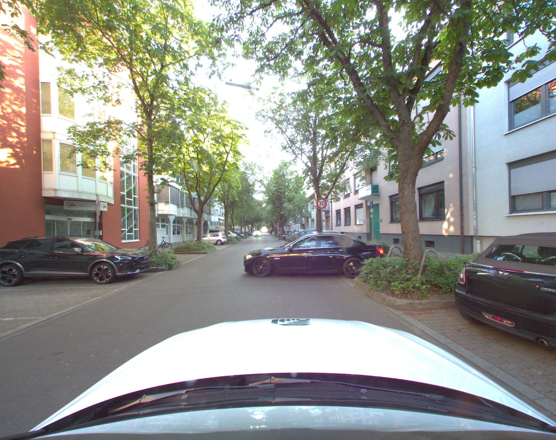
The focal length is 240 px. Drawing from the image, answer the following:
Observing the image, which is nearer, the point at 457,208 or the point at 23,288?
the point at 23,288

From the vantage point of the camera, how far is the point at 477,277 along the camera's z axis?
3.17 meters

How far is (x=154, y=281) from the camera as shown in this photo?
785 cm

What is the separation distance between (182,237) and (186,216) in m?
3.90

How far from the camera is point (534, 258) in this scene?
2.73 m

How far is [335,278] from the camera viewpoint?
7.43m

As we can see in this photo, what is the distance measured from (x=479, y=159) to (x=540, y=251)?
9148 millimetres

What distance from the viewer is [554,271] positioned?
2481 mm

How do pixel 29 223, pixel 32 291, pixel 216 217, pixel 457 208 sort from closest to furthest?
pixel 32 291 < pixel 457 208 < pixel 29 223 < pixel 216 217

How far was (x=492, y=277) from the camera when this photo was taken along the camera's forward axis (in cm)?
303

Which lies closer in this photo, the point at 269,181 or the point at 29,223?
the point at 29,223

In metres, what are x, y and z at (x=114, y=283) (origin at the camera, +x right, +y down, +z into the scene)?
(-5.29, 2.05, 7.83)

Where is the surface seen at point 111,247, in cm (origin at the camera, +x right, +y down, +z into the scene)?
(-614, 102, 896)

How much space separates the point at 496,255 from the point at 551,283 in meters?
0.80

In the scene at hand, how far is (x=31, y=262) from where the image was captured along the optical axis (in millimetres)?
7748

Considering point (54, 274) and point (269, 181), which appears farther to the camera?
point (269, 181)

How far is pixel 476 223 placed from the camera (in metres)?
9.51

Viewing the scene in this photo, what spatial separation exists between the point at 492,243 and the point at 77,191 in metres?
17.1

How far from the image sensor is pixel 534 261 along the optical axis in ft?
8.95

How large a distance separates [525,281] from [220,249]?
2125 centimetres

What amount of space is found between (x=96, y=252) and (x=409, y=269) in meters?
9.26

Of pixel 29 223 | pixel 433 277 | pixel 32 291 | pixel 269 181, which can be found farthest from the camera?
pixel 269 181

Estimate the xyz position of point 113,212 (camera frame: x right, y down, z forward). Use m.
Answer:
(-12.01, -0.49, 17.87)
